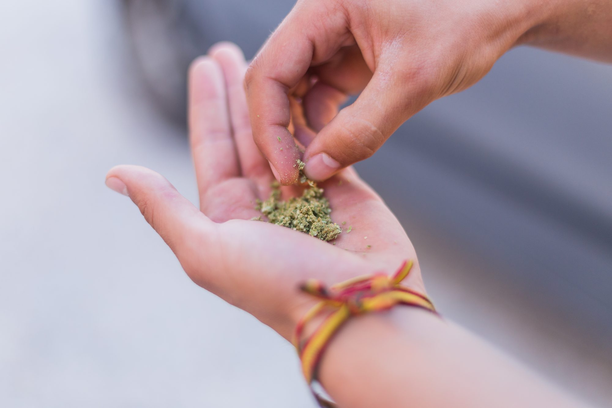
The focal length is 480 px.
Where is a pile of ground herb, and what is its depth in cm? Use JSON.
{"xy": [301, 211], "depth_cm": 21.1}
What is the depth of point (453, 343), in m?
0.163
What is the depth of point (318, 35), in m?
0.214
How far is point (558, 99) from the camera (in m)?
0.305
